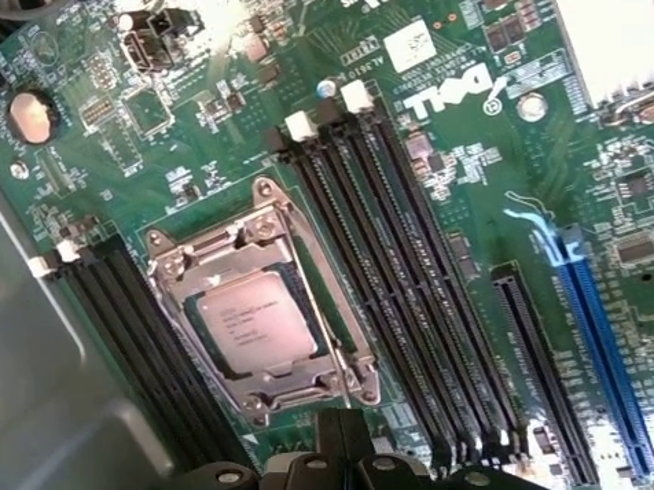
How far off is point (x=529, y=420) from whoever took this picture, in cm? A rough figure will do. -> 21 cm
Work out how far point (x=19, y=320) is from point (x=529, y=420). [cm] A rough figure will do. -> 21 cm
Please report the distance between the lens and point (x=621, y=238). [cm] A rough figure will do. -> 18 cm
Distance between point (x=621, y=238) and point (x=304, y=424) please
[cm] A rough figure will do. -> 14 cm
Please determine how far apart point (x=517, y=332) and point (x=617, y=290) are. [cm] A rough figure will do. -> 3 cm
